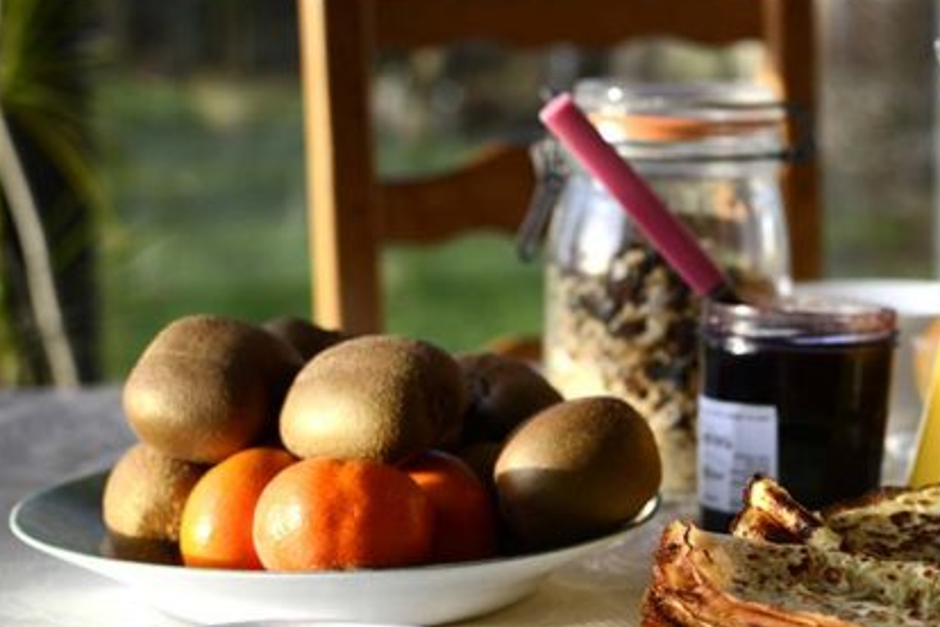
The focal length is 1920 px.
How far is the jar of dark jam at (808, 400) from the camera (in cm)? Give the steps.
Edges: (726, 303), (726, 531)
Actual span ≈ 11.4 cm
Span in pixels = 531 - 303 = 228 px
Distance = focal length · actual span / span in pixels = 1920 · 11.4 / 228 = 96.0 cm
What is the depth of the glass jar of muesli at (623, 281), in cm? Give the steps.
Edges: (672, 84), (672, 494)
Actual span ≈ 24.4 cm
Span in pixels = 494 - 84 = 410 px
Distance = focal length · actual span / span in pixels = 1920 · 24.4 / 410 = 114.3 cm
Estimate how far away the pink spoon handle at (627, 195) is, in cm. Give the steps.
Edges: (549, 102), (722, 301)
Actual span ≈ 14.3 cm
Span in pixels = √((722 - 549)² + (301 - 102)²) = 264 px
Distance = focal length · actual span / span in pixels = 1920 · 14.3 / 264 = 104.0 cm
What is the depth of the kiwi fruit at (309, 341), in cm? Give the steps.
Edges: (263, 324), (346, 336)
Actual span ≈ 4.2 cm
Span in pixels = √((346 - 263)² + (336 - 324)²) = 84 px
Distance = focal length · actual span / span in pixels = 1920 · 4.2 / 84 = 96.0 cm
